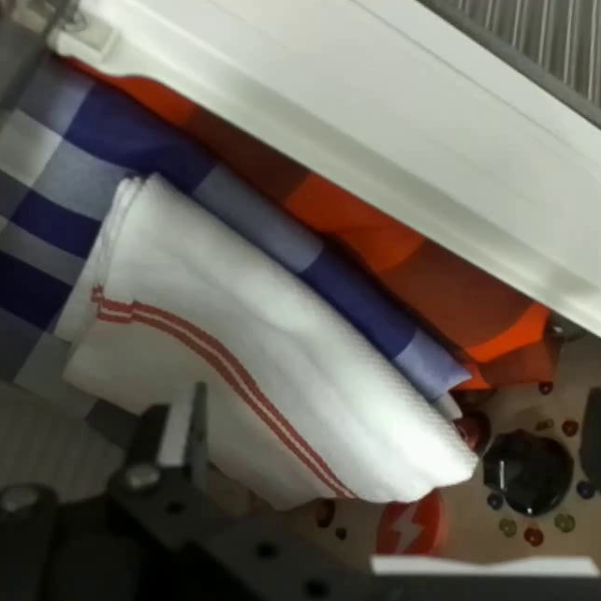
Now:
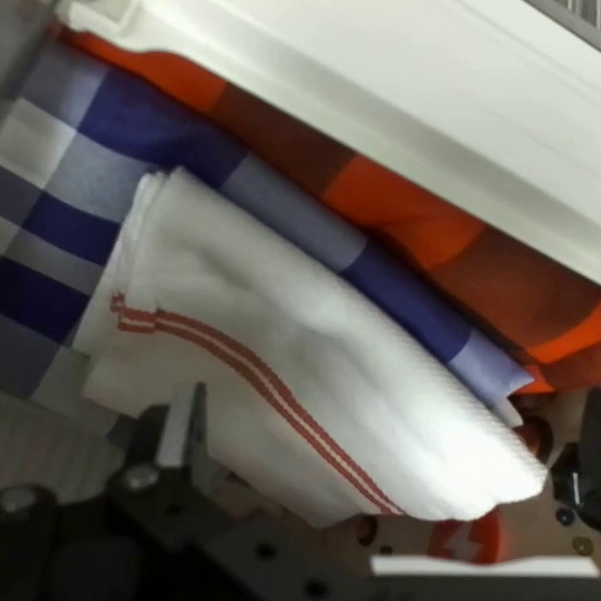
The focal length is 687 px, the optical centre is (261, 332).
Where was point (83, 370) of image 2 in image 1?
[64, 355]
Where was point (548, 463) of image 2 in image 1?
[482, 452]
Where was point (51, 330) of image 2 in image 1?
[35, 318]
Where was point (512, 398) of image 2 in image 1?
[454, 393]
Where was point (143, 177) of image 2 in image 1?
[122, 181]
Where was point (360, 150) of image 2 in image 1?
[314, 169]
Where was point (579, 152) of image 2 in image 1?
[510, 176]
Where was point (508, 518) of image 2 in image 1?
[448, 502]
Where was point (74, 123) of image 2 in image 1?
[61, 130]
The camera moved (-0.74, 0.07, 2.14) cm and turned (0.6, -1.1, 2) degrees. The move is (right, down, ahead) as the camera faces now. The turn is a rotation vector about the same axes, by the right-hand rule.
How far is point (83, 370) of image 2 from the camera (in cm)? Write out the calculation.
In image 1: (64, 355)
Lens distortion: small
Without the rotation = (64, 355) rotated by (-0.6, 1.1, -2) degrees = (79, 369)
Disparity in x = 79 - 83 = -4 px, too small to triangulate
Depth ≈ 33.8 cm
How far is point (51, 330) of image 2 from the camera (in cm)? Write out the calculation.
In image 1: (35, 318)
Lens distortion: small
Without the rotation = (35, 318) rotated by (-0.6, 1.1, -2) degrees = (49, 333)
Disparity in y = 333 - 330 = 3 px, too small to triangulate
Depth ≈ 33.1 cm
